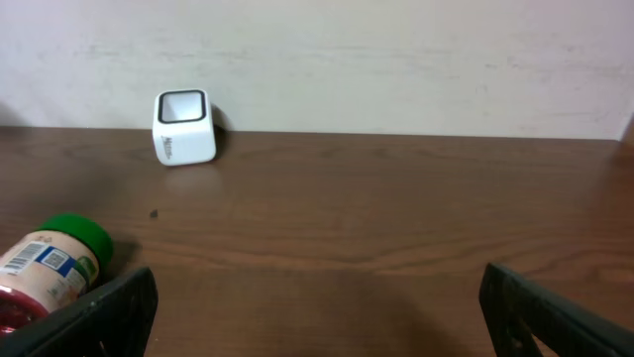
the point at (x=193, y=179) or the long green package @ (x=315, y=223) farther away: Not found.
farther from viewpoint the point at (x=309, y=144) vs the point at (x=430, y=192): The point at (x=309, y=144).
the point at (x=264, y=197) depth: 0.42 m.
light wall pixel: (x=396, y=59)
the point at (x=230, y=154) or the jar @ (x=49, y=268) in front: The jar @ (x=49, y=268).
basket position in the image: Not found.
